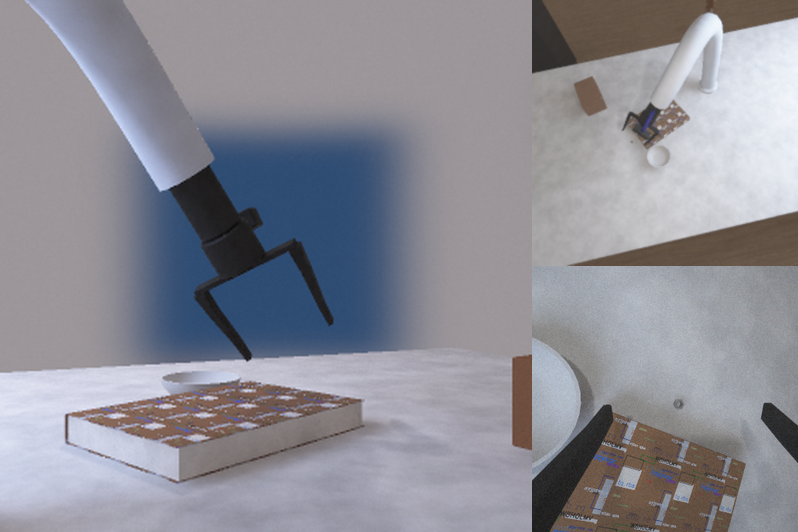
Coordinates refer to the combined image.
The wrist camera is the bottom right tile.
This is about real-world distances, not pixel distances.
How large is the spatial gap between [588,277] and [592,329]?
0.160 feet

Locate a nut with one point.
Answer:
(675, 404)

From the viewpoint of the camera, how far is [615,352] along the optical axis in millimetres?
188

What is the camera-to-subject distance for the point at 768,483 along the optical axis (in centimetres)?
26.6

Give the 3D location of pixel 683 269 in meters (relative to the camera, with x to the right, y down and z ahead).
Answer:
(0.021, -0.151, 0.214)

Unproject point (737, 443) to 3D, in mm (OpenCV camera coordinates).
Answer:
(91, 54, 246)

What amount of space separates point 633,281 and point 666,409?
5.34 inches

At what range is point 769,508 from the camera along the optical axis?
26.7 centimetres

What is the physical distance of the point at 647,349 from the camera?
0.200 m

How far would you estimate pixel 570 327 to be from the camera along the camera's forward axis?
0.567 ft

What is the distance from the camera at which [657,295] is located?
203 mm

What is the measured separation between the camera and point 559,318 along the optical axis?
16.9 cm

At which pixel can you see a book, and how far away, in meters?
[642,516], 0.174 meters

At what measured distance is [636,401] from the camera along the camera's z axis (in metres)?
0.196
